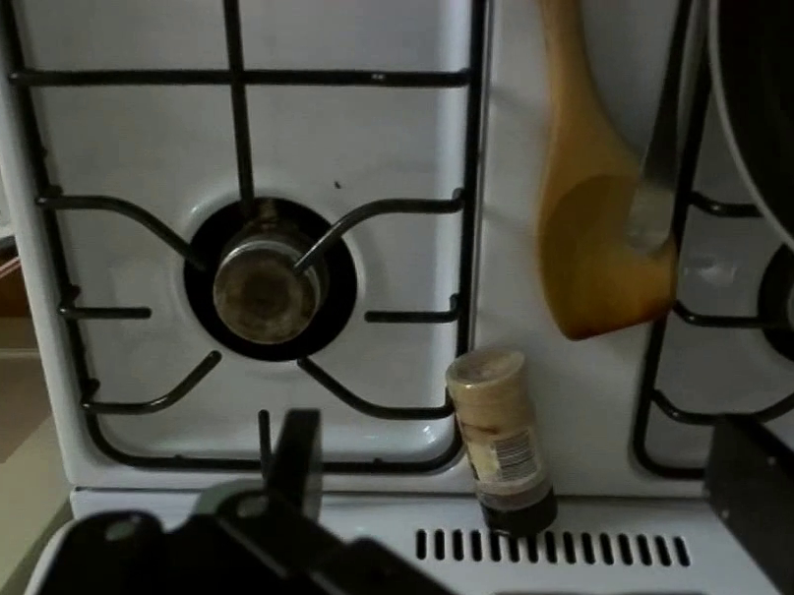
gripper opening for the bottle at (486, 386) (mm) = 38
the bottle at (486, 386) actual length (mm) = 109
